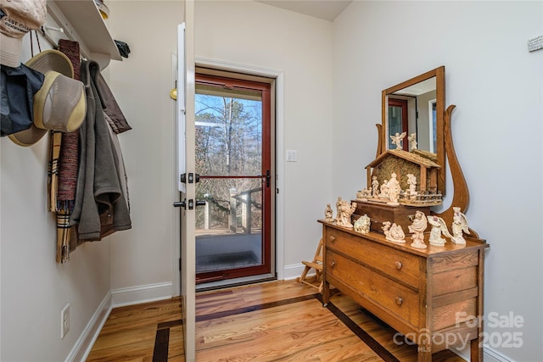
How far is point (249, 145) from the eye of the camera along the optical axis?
241cm

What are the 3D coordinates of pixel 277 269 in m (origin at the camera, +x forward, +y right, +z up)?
(2.36, 0.06, -0.89)

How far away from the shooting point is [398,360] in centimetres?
131

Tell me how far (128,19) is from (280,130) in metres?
1.51

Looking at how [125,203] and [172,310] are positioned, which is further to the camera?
[172,310]

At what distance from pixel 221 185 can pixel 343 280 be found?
1.37 meters

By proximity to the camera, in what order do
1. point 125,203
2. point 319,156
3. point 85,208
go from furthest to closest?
1. point 319,156
2. point 125,203
3. point 85,208

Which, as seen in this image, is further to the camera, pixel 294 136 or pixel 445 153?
pixel 294 136

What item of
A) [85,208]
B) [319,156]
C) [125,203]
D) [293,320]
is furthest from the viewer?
[319,156]

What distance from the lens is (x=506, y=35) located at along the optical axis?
1.17 meters

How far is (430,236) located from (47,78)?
1763mm

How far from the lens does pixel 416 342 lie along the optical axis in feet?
3.81

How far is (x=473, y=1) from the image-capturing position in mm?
1306

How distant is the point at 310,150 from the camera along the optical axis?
243 centimetres

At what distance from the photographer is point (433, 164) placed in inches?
57.2

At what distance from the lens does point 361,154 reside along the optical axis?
214 cm

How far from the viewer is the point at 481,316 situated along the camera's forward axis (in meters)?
1.23

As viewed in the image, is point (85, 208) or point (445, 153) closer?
point (85, 208)

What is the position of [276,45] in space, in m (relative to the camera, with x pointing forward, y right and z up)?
(2.29, 0.05, 1.32)

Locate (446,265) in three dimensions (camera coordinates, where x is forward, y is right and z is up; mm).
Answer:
(1141, 851, -412)

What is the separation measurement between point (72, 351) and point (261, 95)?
2.34m

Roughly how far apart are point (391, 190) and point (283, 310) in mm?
1185

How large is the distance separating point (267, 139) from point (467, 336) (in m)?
2.05
